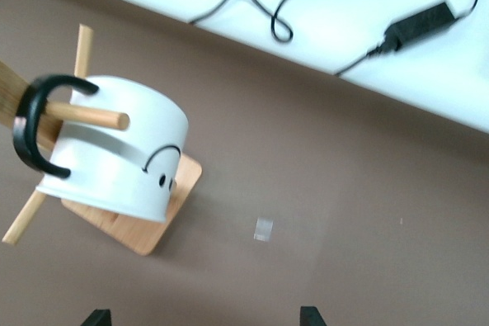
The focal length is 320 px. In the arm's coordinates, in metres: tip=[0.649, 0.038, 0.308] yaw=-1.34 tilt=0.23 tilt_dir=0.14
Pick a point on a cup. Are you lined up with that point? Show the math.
Cup: pixel (114, 149)
Where the gripper would land: (217, 265)
Error right in the image ≈ -0.060 m
Error up in the image ≈ 0.097 m
Image right, in the arm's axes = (cos(yaw), sin(yaw)) = (cos(-1.34), sin(-1.34)) = (0.229, -0.973)
Image up, in the arm's axes = (-sin(yaw), cos(yaw)) = (0.973, 0.229)
Move = error right × image right + error up × image up = -0.060 × (0.229, -0.973) + 0.097 × (0.973, 0.229) = (0.081, 0.081) m
Goal = tip + move = (0.649, 0.038) + (0.081, 0.081) = (0.730, 0.119) m
Length of the move = √(0.081² + 0.081²) = 0.115 m
Lined up (within 0.02 m)? 0.115 ≥ 0.02, so no
